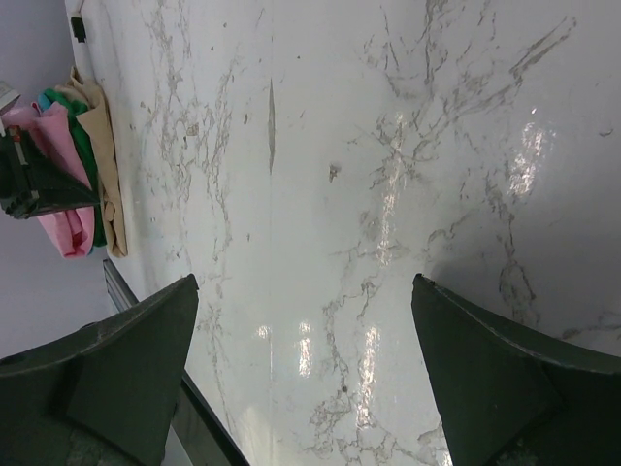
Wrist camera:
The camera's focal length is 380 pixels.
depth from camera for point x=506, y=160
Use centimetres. About 11.9cm from the camera.
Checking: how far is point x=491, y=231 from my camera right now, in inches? Its depth is about 5.0in.
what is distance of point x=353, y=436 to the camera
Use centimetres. I'd estimate 21.4cm.
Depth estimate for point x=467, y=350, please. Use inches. Point x=467, y=350 sits about 3.9in away.
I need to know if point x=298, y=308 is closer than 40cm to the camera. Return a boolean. true
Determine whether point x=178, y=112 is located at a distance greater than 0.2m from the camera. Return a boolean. true
